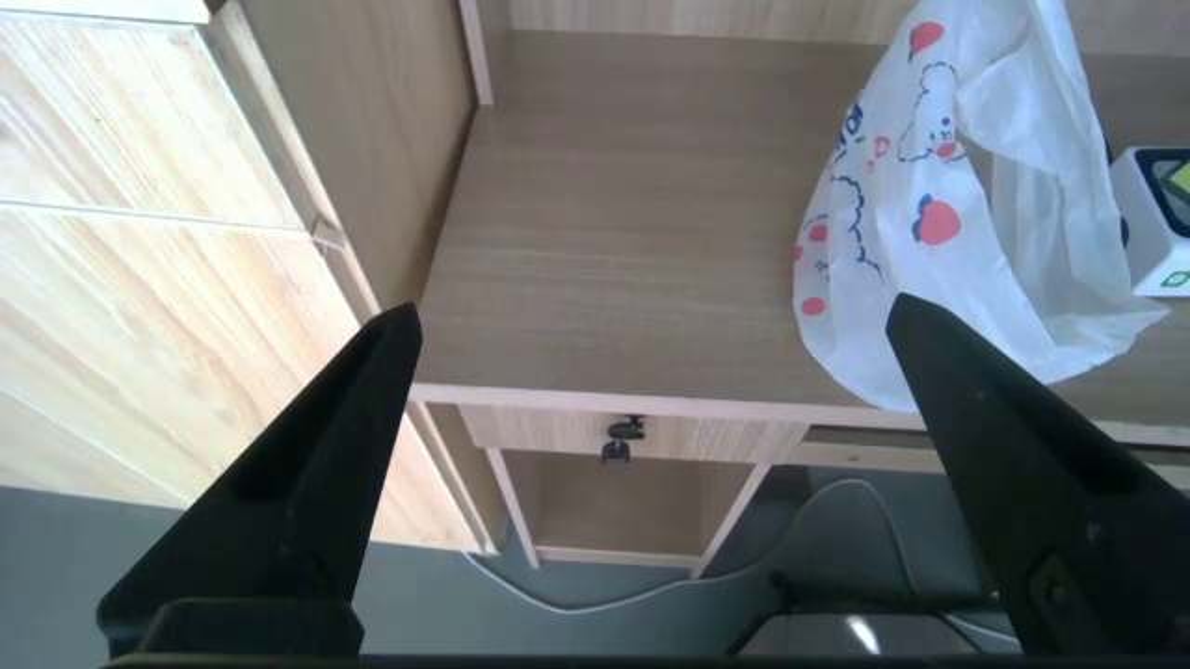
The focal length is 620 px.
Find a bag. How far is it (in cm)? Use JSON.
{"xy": [967, 205], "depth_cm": 36.2}
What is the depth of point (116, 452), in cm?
78.8
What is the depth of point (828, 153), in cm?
60.0
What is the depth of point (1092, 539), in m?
0.077
